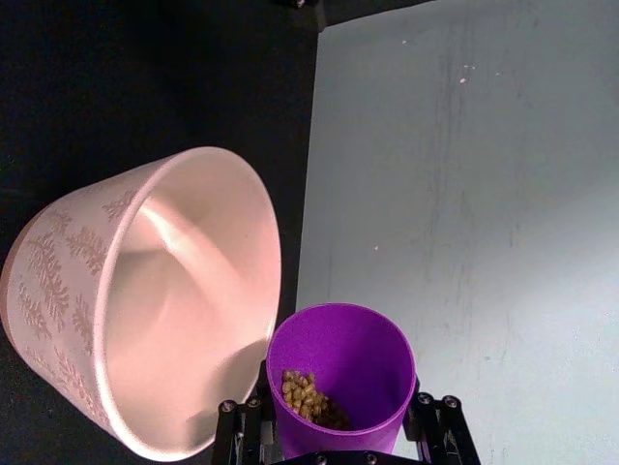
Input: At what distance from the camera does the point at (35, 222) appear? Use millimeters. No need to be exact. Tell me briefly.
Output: That's 160 mm.
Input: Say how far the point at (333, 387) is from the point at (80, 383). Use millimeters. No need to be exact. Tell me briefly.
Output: Somewhere around 100 mm.
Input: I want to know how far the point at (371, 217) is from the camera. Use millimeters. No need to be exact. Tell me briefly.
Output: It's roughly 740 mm from the lens.
